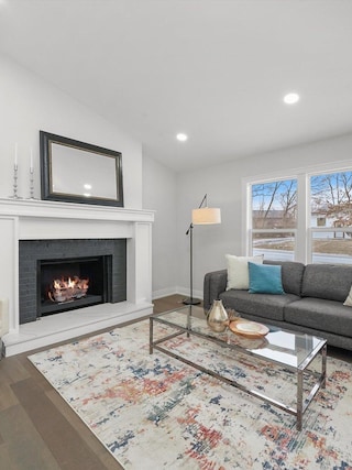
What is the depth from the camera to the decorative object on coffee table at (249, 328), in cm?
211.9
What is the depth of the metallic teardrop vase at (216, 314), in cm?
218.8
